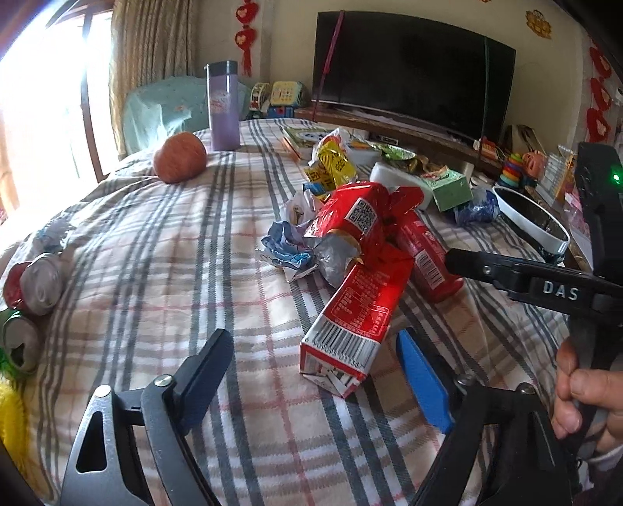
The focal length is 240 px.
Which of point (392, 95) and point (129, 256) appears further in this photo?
point (392, 95)

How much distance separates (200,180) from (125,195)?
5.23 inches

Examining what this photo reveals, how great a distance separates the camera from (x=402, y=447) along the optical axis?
0.10 meters

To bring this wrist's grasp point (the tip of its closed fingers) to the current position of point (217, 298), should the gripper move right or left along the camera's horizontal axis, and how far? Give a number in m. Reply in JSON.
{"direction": "left", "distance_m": 0.075}

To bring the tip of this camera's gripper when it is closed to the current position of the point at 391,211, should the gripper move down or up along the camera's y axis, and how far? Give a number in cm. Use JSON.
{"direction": "up", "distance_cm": 6.8}

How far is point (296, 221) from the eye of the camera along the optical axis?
0.20 meters

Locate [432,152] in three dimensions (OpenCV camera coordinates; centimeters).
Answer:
(70.2, -69.4, 121.2)

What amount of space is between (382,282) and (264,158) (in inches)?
13.58

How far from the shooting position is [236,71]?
341 millimetres

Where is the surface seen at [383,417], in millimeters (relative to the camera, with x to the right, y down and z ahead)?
(39, 88, 117)

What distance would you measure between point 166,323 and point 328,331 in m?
0.12

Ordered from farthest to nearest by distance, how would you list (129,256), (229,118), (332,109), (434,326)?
1. (332,109)
2. (229,118)
3. (129,256)
4. (434,326)

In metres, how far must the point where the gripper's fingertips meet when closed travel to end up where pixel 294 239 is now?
0.08

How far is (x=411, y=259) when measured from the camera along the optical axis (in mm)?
139

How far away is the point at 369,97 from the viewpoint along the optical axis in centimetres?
119.5

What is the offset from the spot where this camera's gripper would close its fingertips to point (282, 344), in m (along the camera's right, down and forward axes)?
(-0.021, 0.015, 0.018)

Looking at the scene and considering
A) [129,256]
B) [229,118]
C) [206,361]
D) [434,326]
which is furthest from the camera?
[229,118]

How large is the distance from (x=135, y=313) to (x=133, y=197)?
9.32 inches

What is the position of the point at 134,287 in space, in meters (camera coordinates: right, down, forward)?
(-0.154, 0.017, 0.161)

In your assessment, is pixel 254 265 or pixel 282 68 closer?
pixel 254 265

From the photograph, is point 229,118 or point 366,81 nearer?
point 229,118

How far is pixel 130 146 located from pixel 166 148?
1921 millimetres

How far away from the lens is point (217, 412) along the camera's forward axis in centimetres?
11.1

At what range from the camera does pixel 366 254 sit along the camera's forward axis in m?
0.13

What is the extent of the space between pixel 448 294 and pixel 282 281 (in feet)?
0.44

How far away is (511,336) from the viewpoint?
0.15m

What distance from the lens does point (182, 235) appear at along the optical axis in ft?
0.70
